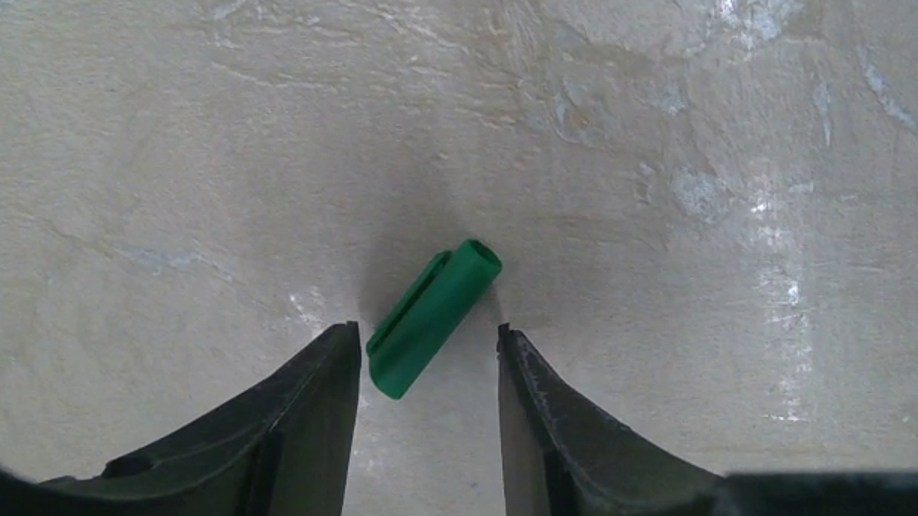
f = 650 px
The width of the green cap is 0.014 m.
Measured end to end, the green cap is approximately 0.043 m.
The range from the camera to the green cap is 0.149 m.
